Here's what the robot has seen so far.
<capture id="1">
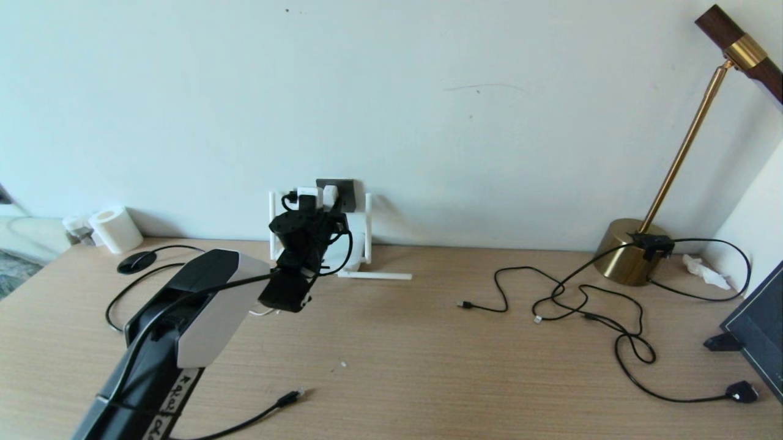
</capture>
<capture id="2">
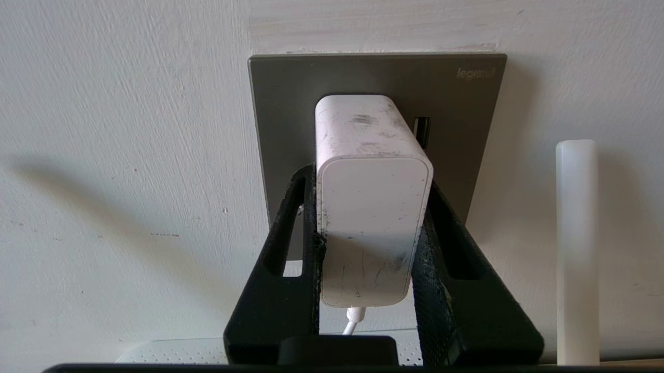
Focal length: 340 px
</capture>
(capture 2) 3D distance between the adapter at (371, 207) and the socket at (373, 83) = 4.8 cm
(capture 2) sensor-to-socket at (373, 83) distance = 11.8 cm
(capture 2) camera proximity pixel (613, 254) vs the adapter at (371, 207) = The adapter at (371, 207)
